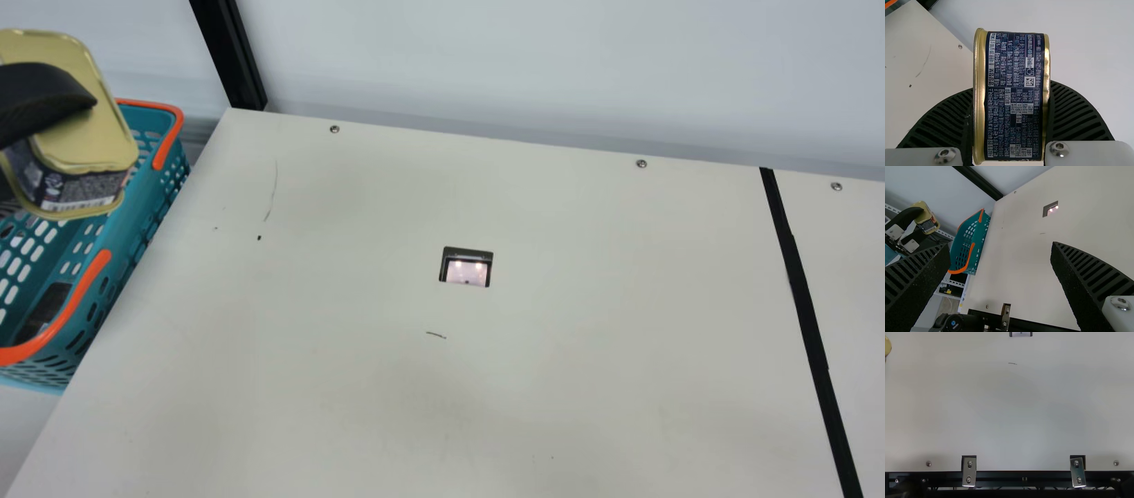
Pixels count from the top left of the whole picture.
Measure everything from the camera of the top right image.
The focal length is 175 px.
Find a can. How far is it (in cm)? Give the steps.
Pixel: (1014, 125)
Edge pixels: (1010, 160), (1012, 32)
Span in pixels = sqrt((1012 - 1010)^2 + (160 - 32)^2) = 128 px
Actual span ≈ 8.0 cm
Depth = focal length * actual span / span in pixels = 175 * 8.0 / 128 = 10.9 cm
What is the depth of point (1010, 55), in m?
0.10
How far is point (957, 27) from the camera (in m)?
0.58
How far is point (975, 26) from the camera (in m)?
0.57
